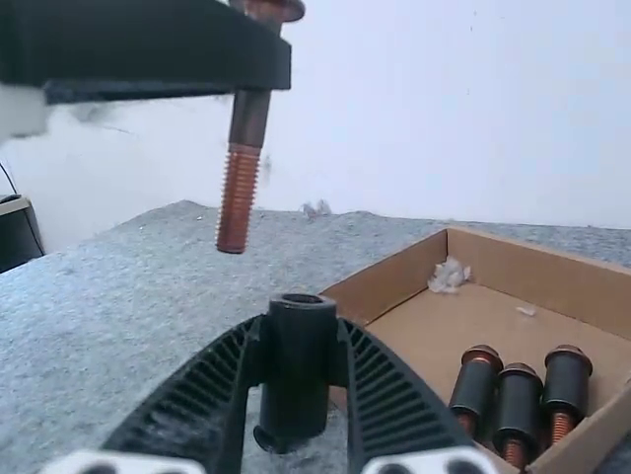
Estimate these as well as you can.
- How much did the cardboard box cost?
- Can't tell from the photo.
- How far apart, point to point, are the black sleeve at (297, 360) and the surface at (428, 92)? Tell me briefly.
- It's about 0.372 m.
- Looking at this photo, what's the depth of the black sleeve at (297, 360)? Tell me briefly.
- 0.116 m from the camera.
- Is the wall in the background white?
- Yes, it is.
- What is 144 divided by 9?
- 16
- Work out whether the surface at (160, 186) or the surface at (398, 166) is the more distant one. Tell me briefly.
- Looks like the surface at (160, 186).
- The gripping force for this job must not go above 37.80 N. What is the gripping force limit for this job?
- 37.80 N
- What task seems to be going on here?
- A copper-coloured bolt seems to be getting fitted into, or taken out of, a black sleeve.
